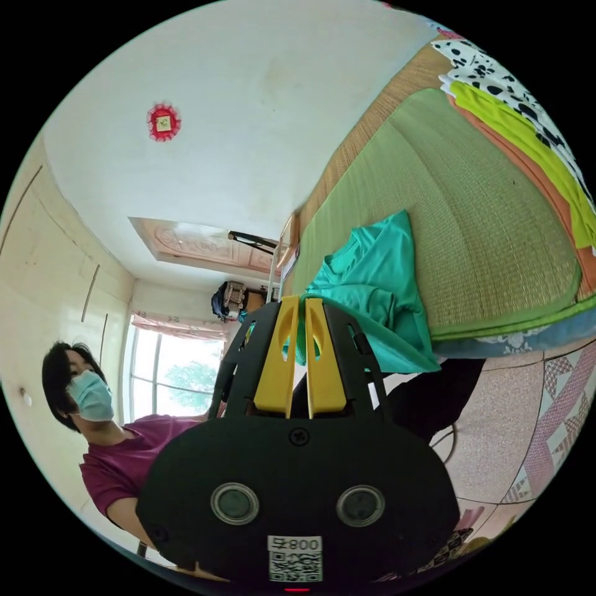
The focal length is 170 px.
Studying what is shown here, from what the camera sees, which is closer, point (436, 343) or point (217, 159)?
point (436, 343)

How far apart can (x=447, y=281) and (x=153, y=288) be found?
4991 millimetres

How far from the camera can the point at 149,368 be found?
3.232m

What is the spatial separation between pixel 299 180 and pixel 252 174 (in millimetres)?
380

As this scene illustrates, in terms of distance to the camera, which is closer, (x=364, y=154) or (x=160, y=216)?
(x=364, y=154)

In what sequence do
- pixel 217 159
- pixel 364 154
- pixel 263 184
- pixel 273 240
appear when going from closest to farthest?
pixel 364 154
pixel 217 159
pixel 263 184
pixel 273 240

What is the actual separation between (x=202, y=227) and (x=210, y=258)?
0.901 m

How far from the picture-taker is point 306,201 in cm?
141.1

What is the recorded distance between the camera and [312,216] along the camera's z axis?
1207 millimetres

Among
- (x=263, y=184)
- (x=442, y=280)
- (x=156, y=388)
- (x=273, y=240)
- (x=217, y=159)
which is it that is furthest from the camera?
(x=156, y=388)

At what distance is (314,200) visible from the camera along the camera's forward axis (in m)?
1.203

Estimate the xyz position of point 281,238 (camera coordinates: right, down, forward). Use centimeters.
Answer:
(-20.6, -69.2, 182.4)

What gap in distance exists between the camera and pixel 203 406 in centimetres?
354.1

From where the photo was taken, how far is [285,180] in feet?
3.965

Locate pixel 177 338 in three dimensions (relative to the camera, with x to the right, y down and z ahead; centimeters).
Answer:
(-302.2, 88.0, 359.2)

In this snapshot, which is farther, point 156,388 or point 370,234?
point 156,388

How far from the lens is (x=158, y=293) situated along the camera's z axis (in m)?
3.391

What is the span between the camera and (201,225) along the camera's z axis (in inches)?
73.19

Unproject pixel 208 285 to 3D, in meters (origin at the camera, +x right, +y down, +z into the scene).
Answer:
(-2.032, -0.370, 3.518)

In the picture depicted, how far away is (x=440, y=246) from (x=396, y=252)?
5.19 inches

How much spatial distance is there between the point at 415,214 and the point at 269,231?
5.652 ft

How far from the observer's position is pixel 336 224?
0.845 metres

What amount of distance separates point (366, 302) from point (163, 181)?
1920 millimetres
